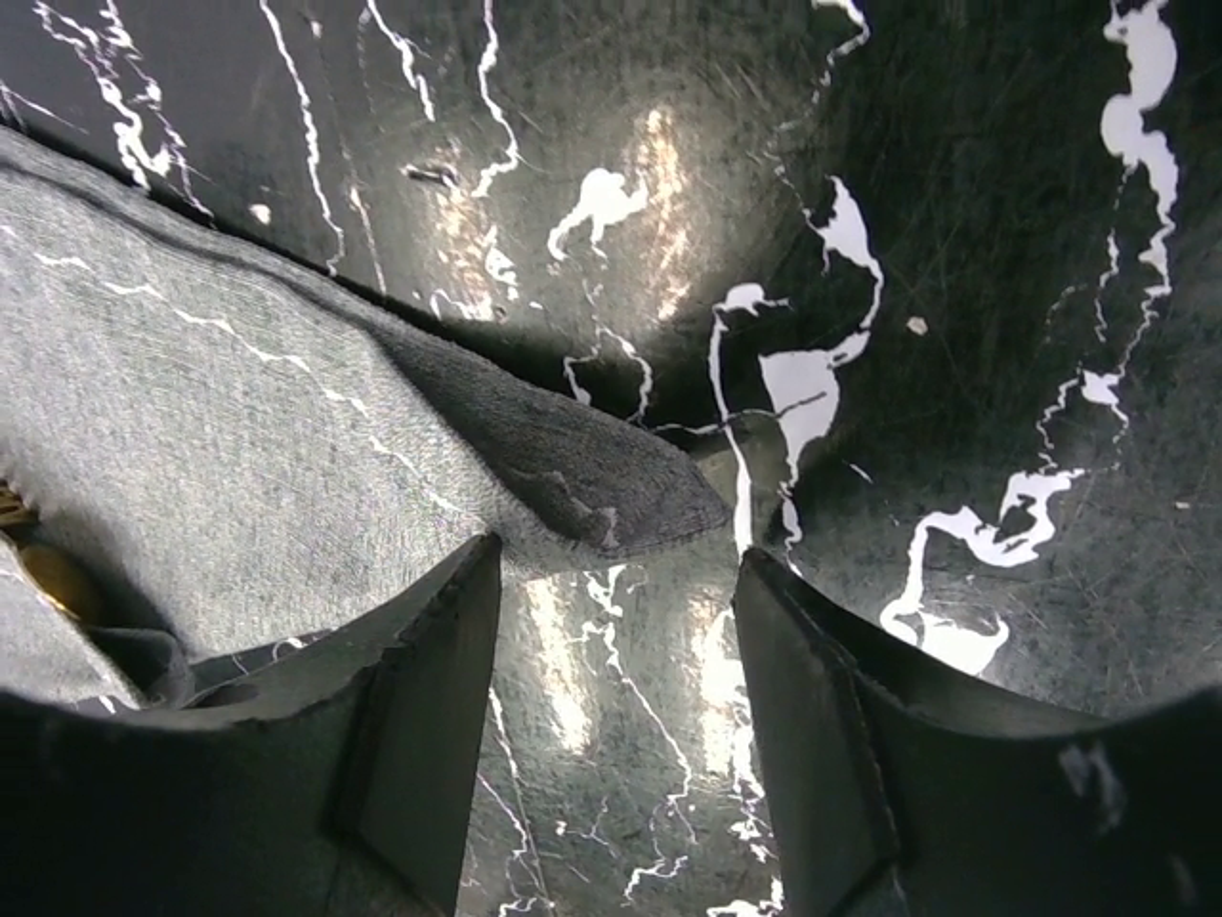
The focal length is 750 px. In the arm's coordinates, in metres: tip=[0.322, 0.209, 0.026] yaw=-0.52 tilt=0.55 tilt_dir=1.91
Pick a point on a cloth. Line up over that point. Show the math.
Cloth: pixel (256, 453)
Where the gripper would land: (639, 525)
Gap right in the picture ~ -0.115 m
Gap up in the picture ~ -0.008 m, ignoring height (the point only appears above the landing spot because of the viewpoint)
Picture right, in the arm's axes = (cos(yaw), sin(yaw)) = (cos(-0.52), sin(-0.52)) = (0.868, -0.497)
Picture up, in the arm's axes = (-sin(yaw), cos(yaw)) = (0.497, 0.868)
Move = gap right * picture right + gap up * picture up = -0.115 * (0.868, -0.497) + (-0.008) * (0.497, 0.868) = (-0.104, 0.050) m
Goal = tip + move = (0.322, 0.209) + (-0.104, 0.050) = (0.218, 0.259) m
Length of the move = sqrt((-0.104)**2 + 0.050**2) = 0.115 m
Lined up before moving (within 0.02 m)? 0.115 >= 0.02, so no
